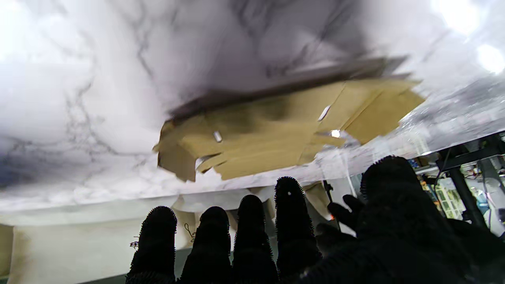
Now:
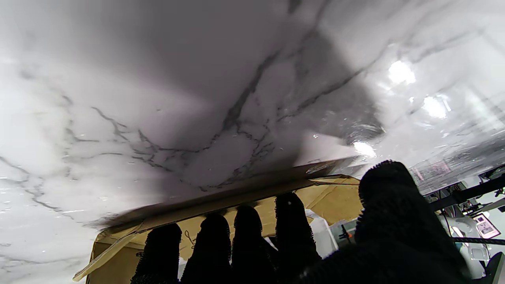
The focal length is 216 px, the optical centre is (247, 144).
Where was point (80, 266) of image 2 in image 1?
[144, 168]
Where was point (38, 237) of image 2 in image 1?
[126, 114]
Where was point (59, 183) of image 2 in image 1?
[161, 34]
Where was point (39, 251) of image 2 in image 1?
[121, 135]
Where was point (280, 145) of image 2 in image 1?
[354, 13]
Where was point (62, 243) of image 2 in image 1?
[140, 129]
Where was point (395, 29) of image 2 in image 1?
out of view
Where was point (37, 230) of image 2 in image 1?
[127, 104]
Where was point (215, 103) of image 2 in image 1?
out of view
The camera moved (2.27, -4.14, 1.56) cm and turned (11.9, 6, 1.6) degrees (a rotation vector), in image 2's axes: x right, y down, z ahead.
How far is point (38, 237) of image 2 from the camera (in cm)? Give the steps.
Same point in image 1: (126, 114)
Lens distortion: small
With the camera's turn undone = (126, 114) rotated by (-11.9, -6, -1.6) degrees = (95, 163)
Parallax in y = 163 - 237 = -74 px
Pixels from centre = 163 - 144 = 19 px
Depth = (focal length · move down - pixels from centre · move ahead) / parallax = (216 · (-4.14) - 19 · 1.56) / (-74) = (-894.24 - 29.64) / (-74) = -923.88 / (-74) = 12.5 cm
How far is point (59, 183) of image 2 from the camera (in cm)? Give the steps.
Same point in image 1: (161, 34)
Lens distortion: small
With the camera's turn undone = (161, 34) rotated by (-11.9, -6, -1.6) degrees = (139, 85)
Parallax in y = 85 - 183 = -98 px
Pixels from centre = 85 - 144 = -59 px
Depth = (focal length · move down - pixels from centre · move ahead) / parallax = (216 · (-4.14) - (-59) · 1.56) / (-98) = (-894.24 - (-92.04)) / (-98) = -802.2 / (-98) = 8.2 cm
